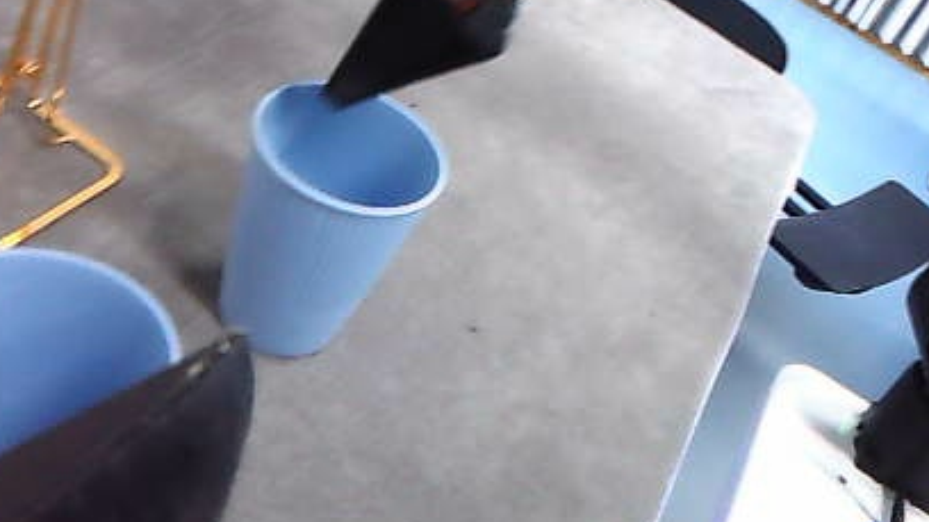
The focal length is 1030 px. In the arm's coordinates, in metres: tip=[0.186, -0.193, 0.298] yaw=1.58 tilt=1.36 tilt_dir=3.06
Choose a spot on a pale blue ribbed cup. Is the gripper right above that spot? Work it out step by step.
Pale blue ribbed cup: at (324, 256)
Spot straight below the gripper: below the picture
Offset right in the picture ≈ -0.037 m
Offset up in the picture ≈ 0.238 m
Picture right, in the arm's axes = (cos(yaw), sin(yaw)) = (cos(1.58), sin(1.58)) = (-0.009, 1.000)
Picture up, in the arm's axes = (-sin(yaw), cos(yaw)) = (-1.000, -0.009)
Move = offset right × picture right + offset up × picture up = -0.037 × (-0.009, 1.000) + 0.238 × (-1.000, -0.009) = (-0.238, -0.039) m
New position = tip + move = (0.186, -0.193) + (-0.238, -0.039) = (-0.052, -0.232) m
Length of the move = √((-0.238)² + (-0.039)²) = 0.241 m
Lined up (within 0.02 m)? 0.241 ≥ 0.02, so no
